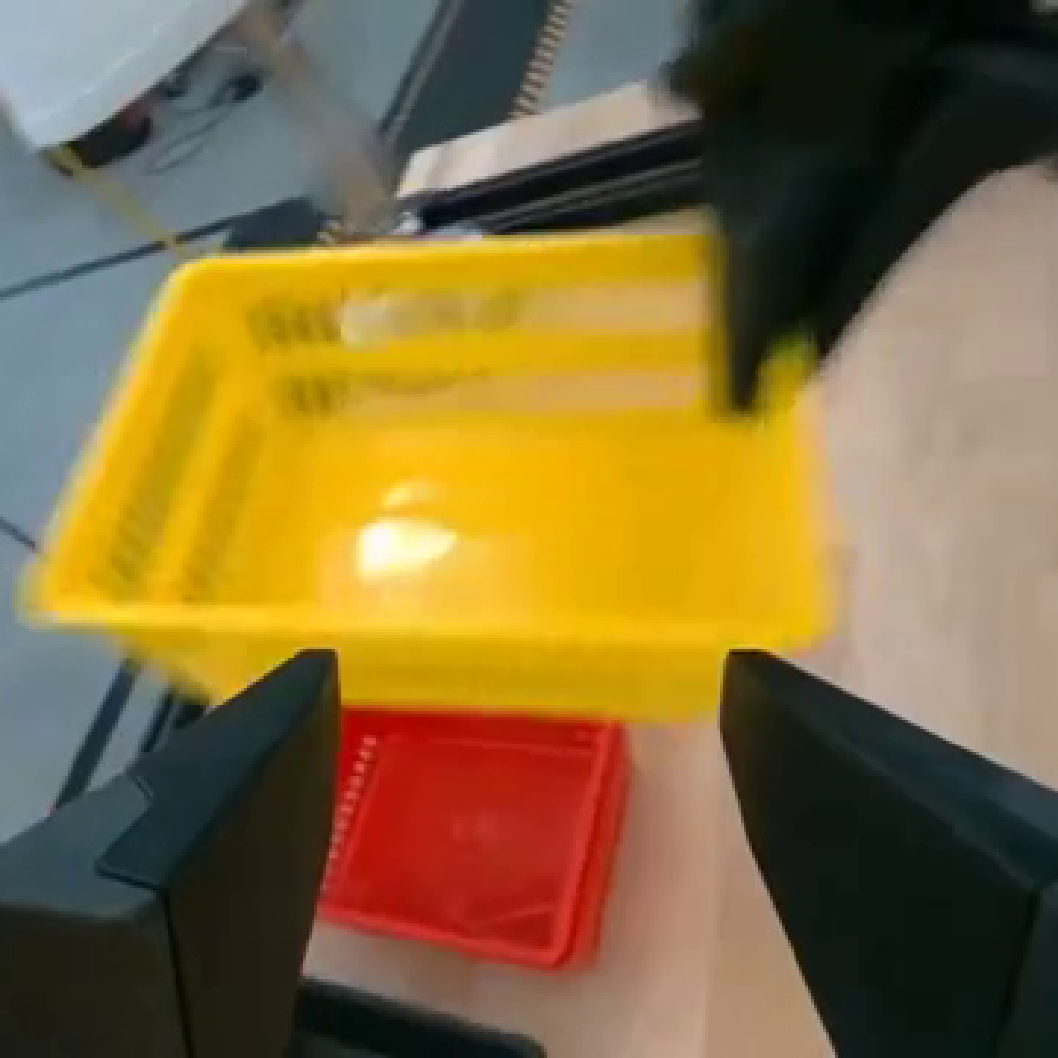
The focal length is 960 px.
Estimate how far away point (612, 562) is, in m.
0.243
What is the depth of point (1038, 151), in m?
0.179
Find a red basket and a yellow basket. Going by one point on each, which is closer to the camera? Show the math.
Red basket: pixel (477, 794), depth ≈ 42.6 cm
Yellow basket: pixel (418, 474), depth ≈ 27.5 cm
Depths: 27.5 < 42.6
Closer: yellow basket
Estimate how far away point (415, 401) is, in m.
0.278
